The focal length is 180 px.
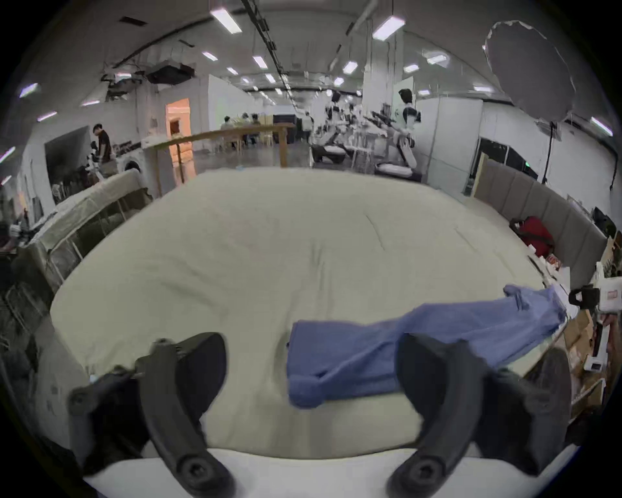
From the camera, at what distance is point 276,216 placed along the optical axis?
49.6 cm

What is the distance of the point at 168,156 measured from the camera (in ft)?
5.937

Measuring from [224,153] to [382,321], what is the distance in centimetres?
669.2

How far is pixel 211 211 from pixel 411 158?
276.1 cm

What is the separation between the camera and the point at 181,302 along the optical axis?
9.55 inches

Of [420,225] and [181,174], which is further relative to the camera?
[181,174]

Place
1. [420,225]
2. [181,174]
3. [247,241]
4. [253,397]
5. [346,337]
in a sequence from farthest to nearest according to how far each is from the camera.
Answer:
[181,174] → [420,225] → [247,241] → [346,337] → [253,397]

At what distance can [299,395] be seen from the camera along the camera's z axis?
14.0cm

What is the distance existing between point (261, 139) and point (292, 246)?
7.093 meters

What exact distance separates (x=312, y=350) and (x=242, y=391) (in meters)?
0.094

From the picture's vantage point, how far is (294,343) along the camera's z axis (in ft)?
0.635

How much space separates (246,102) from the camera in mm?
5330

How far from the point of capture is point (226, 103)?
203.73 inches

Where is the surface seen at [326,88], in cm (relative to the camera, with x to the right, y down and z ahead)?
(57.8, -628.8, 538.2)

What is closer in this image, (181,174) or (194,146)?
(181,174)

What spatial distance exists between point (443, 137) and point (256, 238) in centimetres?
362.3

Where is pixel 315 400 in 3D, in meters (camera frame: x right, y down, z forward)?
(0.004, 0.149, 0.142)

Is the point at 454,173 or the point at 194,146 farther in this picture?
the point at 194,146

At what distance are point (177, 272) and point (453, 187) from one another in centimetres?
347.7

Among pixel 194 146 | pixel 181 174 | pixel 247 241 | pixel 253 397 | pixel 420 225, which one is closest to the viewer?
pixel 253 397

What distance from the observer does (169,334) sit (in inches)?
7.66

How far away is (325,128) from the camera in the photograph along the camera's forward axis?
130.06 inches

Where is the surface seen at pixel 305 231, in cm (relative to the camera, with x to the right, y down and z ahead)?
(-1.3, -4.4, 43.8)
